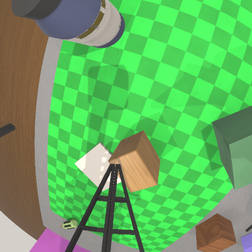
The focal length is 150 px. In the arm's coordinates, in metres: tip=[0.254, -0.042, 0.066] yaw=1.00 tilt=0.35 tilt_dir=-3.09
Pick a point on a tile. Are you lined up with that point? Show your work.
Tile: pixel (96, 164)
Going straight down, the gripper lands at: (133, 132)
Error right in the image ≈ -0.046 m
Error up in the image ≈ -0.054 m
Image right, in the arm's axes = (cos(yaw), sin(yaw)) = (cos(1.00), sin(1.00)) = (0.540, 0.841)
Image up, in the arm's axes = (-sin(yaw), cos(yaw)) = (-0.841, 0.540)
Move = error right × image right + error up × image up = -0.046 × (0.540, 0.841) + (-0.054) × (-0.841, 0.540) = (0.021, -0.068) m
Target = tip + move = (0.254, -0.042) + (0.021, -0.068) = (0.275, -0.110) m
Distance to move = √(0.021² + (-0.068)²) = 0.071 m
Lined up (within 0.02 m)? 0.071 ≥ 0.02, so no
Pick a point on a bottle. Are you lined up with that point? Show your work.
Bottle: pixel (75, 20)
Going straight down, the gripper lands at: (133, 132)
Error right in the image ≈ -0.023 m
Error up in the image ≈ 0.101 m
Image right, in the arm's axes = (cos(yaw), sin(yaw)) = (cos(1.00), sin(1.00)) = (0.540, 0.841)
Image up, in the arm's axes = (-sin(yaw), cos(yaw)) = (-0.841, 0.540)
Move = error right × image right + error up × image up = -0.023 × (0.540, 0.841) + 0.101 × (-0.841, 0.540) = (-0.097, 0.035) m
Target = tip + move = (0.254, -0.042) + (-0.097, 0.035) = (0.157, -0.007) m
Distance to move = √((-0.097)² + 0.035²) = 0.103 m
Lined up (within 0.02 m)? 0.103 ≥ 0.02, so no
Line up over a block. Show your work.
Block: pixel (137, 162)
Going straight down, the gripper lands at: (133, 132)
Error right in the image ≈ 0.014 m
Error up in the image ≈ -0.007 m
Image right, in the arm's axes = (cos(yaw), sin(yaw)) = (cos(1.00), sin(1.00)) = (0.540, 0.841)
Image up, in the arm's axes = (-sin(yaw), cos(yaw)) = (-0.841, 0.540)
Move = error right × image right + error up × image up = 0.014 × (0.540, 0.841) + (-0.007) × (-0.841, 0.540) = (0.013, 0.008) m
Target = tip + move = (0.254, -0.042) + (0.013, 0.008) = (0.267, -0.034) m
Distance to move = √(0.013² + 0.008²) = 0.015 m
Lined up before moving (within 0.02 m)? 0.015 < 0.02, so yes
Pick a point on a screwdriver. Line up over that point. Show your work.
Screwdriver: pixel (69, 224)
Going straight down, the gripper lands at: (133, 132)
Error right in the image ≈ -0.121 m
Error up in the image ≈ -0.228 m
Image right, in the arm's axes = (cos(yaw), sin(yaw)) = (cos(1.00), sin(1.00)) = (0.540, 0.841)
Image up, in the arm's axes = (-sin(yaw), cos(yaw)) = (-0.841, 0.540)
Move = error right × image right + error up × image up = -0.121 × (0.540, 0.841) + (-0.228) × (-0.841, 0.540) = (0.126, -0.225) m
Target = tip + move = (0.254, -0.042) + (0.126, -0.225) = (0.380, -0.267) m
Distance to move = √(0.126² + (-0.225)²) = 0.258 m
Lined up before moving (within 0.02 m)? 0.258 ≥ 0.02, so no
